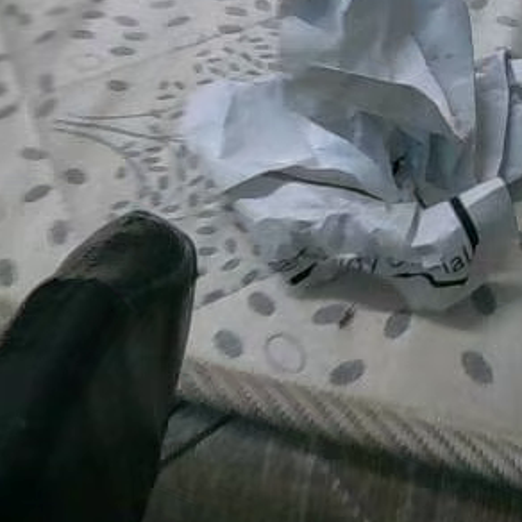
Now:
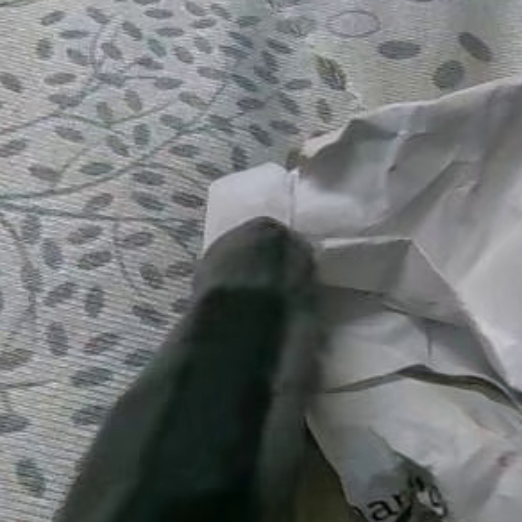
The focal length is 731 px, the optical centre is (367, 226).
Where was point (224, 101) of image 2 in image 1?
hidden
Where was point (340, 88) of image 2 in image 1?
hidden
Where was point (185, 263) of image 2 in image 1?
hidden
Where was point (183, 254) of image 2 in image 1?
hidden
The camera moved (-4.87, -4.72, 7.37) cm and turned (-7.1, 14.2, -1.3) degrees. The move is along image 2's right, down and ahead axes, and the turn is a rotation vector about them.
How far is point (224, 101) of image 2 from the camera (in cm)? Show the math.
Match in image 1: hidden, so can't triangulate
Depth by eye ≈ 12.8 cm
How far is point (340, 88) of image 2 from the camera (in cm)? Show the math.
Match in image 1: hidden, so can't triangulate
Depth by eye ≈ 13.4 cm
